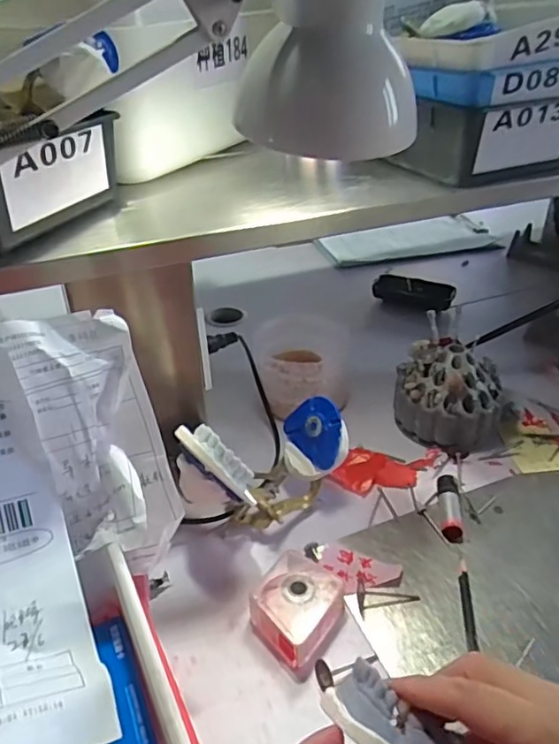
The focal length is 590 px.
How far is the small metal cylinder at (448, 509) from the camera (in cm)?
50.4
